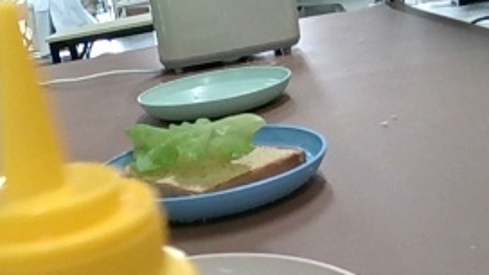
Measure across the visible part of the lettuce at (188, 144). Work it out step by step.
Physical size ≈ 10.4 cm
Edges: (134, 150), (252, 138)
Size in pixels = sqrt((252 - 134)^2 + (150 - 138)^2) = 119 px
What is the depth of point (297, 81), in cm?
95.0
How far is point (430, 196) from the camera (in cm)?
48.4
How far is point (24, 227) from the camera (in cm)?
8.9
